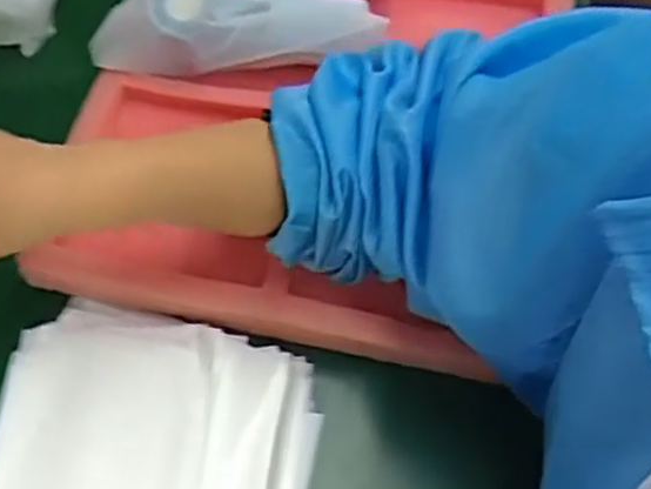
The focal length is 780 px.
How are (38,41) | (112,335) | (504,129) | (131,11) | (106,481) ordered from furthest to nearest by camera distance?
(38,41)
(131,11)
(112,335)
(106,481)
(504,129)

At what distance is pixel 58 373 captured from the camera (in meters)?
0.450

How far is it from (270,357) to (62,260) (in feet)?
0.470

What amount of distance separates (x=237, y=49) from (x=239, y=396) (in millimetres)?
250

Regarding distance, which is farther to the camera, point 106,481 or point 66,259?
point 66,259

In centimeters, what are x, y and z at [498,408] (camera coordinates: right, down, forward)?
(10.1, 9.8, 48.6)

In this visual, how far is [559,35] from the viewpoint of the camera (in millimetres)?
413

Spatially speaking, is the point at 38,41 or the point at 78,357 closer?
the point at 78,357

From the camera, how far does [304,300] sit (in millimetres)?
473

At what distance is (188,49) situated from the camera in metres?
0.550

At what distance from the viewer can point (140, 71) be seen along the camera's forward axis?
56.1 cm

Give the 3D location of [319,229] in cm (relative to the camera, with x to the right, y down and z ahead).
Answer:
(-0.5, -0.8, 43.9)

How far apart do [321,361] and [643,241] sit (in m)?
0.265

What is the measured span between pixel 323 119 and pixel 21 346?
0.235 meters

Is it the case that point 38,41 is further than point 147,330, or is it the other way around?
point 38,41

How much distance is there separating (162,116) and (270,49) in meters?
0.093

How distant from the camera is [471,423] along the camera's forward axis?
1.601 ft

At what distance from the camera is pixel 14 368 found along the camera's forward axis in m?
0.459

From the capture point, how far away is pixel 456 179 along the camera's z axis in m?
0.369

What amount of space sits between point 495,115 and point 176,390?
0.739 ft

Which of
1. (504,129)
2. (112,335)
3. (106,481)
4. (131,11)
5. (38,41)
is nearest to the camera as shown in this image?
(504,129)

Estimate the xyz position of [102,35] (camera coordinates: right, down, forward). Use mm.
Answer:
(-158, -148, 540)

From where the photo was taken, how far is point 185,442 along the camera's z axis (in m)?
0.429
